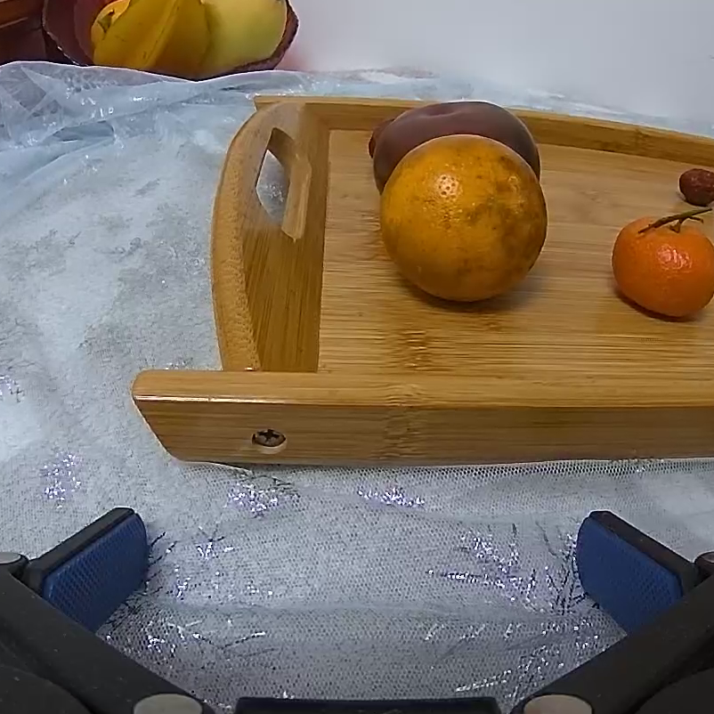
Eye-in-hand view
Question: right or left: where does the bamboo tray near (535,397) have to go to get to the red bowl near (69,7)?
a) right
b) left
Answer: b

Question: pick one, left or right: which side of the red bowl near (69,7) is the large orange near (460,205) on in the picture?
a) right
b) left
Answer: a

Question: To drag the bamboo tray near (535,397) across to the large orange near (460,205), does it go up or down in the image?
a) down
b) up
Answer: b

